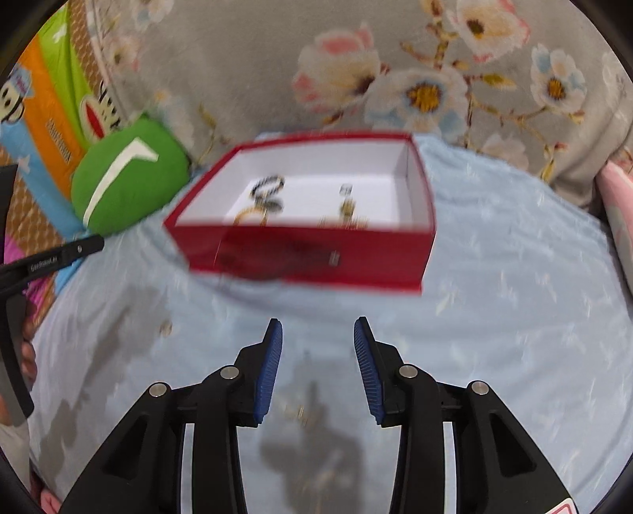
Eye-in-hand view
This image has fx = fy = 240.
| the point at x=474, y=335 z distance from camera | 21.1 centimetres |
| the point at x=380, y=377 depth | 7.5 centimetres |
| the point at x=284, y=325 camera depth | 24.6 centimetres |
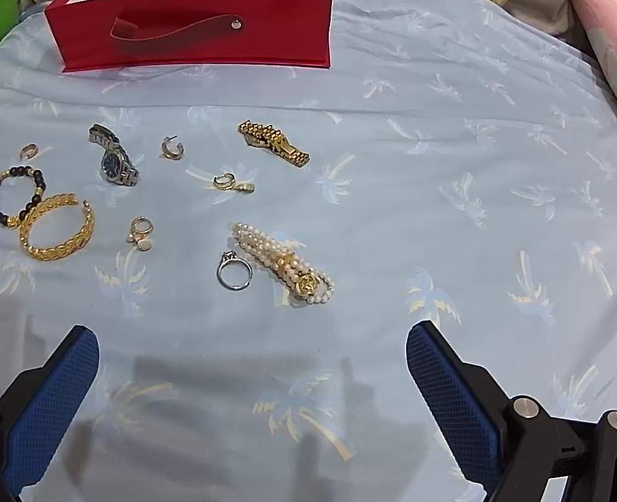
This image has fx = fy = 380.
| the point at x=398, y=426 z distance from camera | 17.7 centimetres |
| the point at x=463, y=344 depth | 20.7 centimetres |
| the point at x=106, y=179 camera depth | 25.6 centimetres |
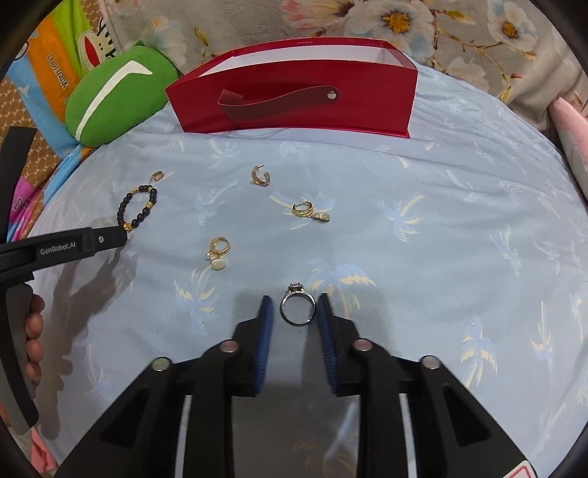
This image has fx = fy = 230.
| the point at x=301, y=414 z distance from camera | 9.1 centimetres |
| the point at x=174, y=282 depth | 14.4 centimetres |
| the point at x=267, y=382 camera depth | 10.3 centimetres |
